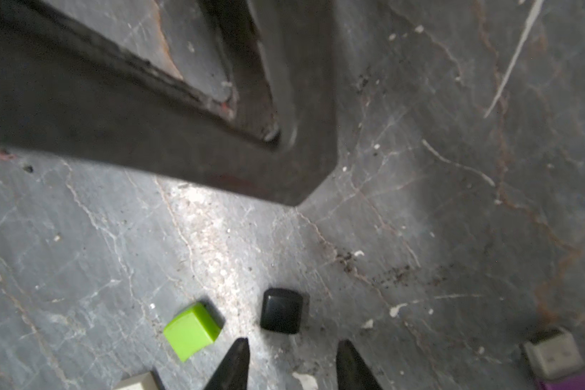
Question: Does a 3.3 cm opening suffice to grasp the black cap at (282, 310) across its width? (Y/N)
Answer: Y.

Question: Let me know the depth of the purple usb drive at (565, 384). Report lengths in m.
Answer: Roughly 0.094 m.

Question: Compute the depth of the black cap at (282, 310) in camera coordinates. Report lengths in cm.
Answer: About 10.1 cm.

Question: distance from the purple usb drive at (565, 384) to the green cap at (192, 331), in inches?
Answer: I get 6.0 in.

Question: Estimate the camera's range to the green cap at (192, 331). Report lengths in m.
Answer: 0.103 m from the camera.

